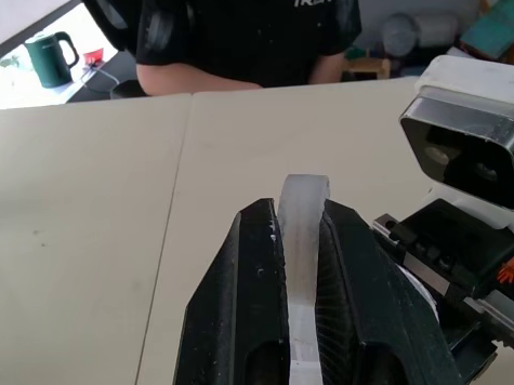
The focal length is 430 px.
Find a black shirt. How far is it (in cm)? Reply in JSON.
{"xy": [249, 0], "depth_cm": 79.5}
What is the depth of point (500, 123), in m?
0.127
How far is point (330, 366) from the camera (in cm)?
7.1
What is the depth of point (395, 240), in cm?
16.4
